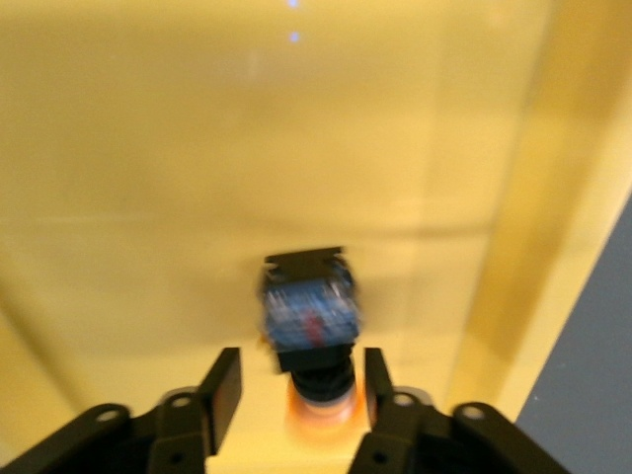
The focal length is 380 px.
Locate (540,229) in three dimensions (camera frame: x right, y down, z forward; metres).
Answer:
(0.082, -0.003, 0.140)

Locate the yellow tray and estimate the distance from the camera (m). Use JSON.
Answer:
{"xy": [197, 149], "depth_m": 0.134}

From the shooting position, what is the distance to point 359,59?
4.69 inches

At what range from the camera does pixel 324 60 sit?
0.391ft

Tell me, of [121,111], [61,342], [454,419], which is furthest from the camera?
[61,342]

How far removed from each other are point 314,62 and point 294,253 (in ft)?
0.242

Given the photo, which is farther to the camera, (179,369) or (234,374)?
(179,369)

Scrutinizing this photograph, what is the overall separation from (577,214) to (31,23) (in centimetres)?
17.8

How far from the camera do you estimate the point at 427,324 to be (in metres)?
0.188

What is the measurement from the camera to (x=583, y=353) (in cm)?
20.7

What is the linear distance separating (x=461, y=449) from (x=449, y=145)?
9.7 cm

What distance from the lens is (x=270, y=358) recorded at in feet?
0.651

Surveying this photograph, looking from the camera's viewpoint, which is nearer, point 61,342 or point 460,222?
point 460,222

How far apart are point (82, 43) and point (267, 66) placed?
55 mm

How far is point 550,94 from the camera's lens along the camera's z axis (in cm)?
12.4

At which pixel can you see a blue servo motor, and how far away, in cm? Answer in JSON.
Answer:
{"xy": [307, 322], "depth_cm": 14.0}

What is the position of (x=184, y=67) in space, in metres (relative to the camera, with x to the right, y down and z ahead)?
(-0.042, -0.053, 0.119)

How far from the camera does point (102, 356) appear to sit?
192 mm

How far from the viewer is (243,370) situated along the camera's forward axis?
20.3 centimetres
